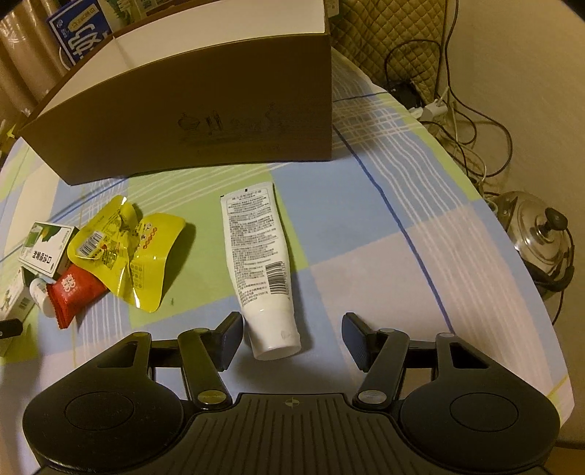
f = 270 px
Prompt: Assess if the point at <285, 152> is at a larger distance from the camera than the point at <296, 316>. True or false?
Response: True

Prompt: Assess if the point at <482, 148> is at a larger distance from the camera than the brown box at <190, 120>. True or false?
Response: True

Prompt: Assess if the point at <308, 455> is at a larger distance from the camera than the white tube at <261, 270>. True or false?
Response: False

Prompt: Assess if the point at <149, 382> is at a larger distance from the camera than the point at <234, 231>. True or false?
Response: False

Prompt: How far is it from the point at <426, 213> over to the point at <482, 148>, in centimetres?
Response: 65.0

